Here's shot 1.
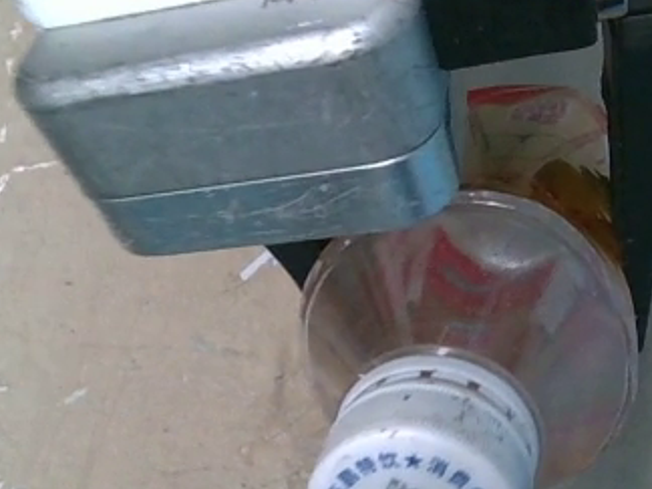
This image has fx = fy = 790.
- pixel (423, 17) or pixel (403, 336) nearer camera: Pixel (423, 17).
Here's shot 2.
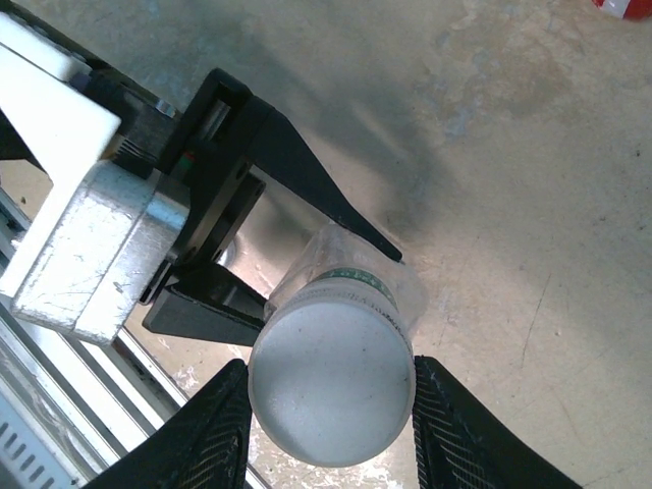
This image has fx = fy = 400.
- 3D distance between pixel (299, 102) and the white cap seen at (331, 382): 210 mm.
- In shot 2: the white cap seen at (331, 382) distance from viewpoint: 88 mm.
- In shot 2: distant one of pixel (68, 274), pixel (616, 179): Pixel (616, 179).
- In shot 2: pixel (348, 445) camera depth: 88 mm.
